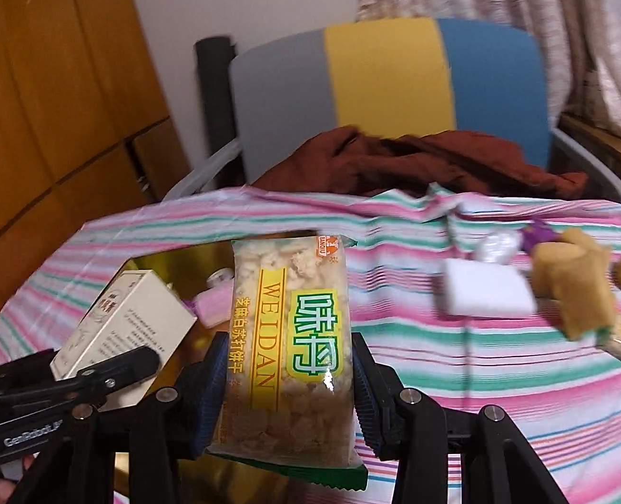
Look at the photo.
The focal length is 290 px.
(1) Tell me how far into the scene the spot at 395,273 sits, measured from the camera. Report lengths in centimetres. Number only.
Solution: 29.7
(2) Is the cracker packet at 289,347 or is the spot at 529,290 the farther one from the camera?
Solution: spot at 529,290
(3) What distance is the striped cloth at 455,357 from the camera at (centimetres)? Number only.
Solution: 20.9
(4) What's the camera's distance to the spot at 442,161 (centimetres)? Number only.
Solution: 49.2
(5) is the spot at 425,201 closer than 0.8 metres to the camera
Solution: yes
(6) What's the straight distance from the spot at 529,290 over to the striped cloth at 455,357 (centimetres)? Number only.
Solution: 10.9
